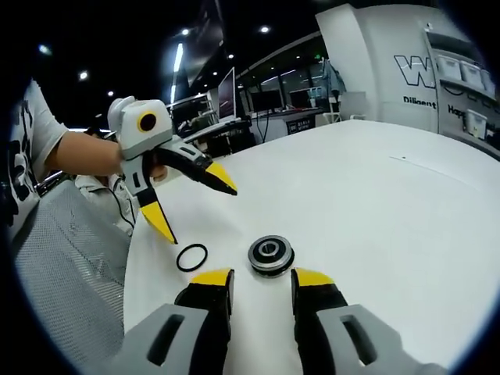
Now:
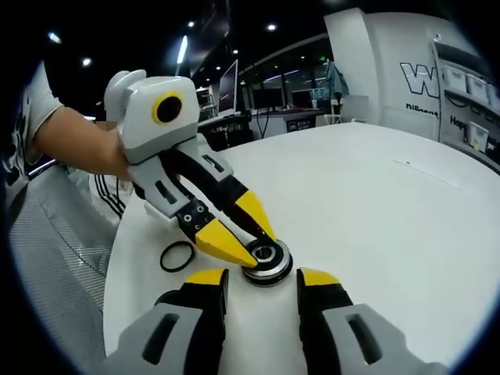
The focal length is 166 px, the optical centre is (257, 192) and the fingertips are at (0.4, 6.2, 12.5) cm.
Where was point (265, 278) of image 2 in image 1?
[270, 270]
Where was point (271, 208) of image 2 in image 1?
[273, 209]
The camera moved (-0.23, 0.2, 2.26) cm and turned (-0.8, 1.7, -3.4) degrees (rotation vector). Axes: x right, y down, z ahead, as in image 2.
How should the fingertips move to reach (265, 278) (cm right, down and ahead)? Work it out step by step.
In image 1: (270, 270)
Lens distortion: too large to triangulate
Estimated depth ≈ 11.2 cm
Right of the camera ≈ 0.6 cm
Down from the camera ≈ 6.4 cm
From the fingertips = (right, down, depth) − fingertips = (0.6, 6.4, 11.2) − (0.4, 6.2, 12.5) = (0.2, 0.2, -1.3) cm
Between the fingers? yes
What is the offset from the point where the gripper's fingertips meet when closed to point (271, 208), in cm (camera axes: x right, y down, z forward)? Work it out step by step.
In image 1: (273, 209)
Lens distortion: small
With the camera's turn undone = (273, 209) rotated by (0.8, -1.7, 3.4) degrees = (267, 207)
Disparity in x = 267 − 271 = -4 px, too small to triangulate
Estimated depth ≈ 21.1 cm
Right of the camera = (x − centre x) × depth ÷ focal length = (271 − 257) × 21.1 ÷ 166 = 1.8 cm
Down from the camera = (y − centre y) × depth ÷ focal length = (208 − 192) × 21.1 ÷ 166 = 2.0 cm
From the fingertips = (right, down, depth) − fingertips = (1.8, 2.0, 21.1) − (0.4, 6.2, 12.5) = (1.4, -4.2, 8.6) cm
Between the fingers? no
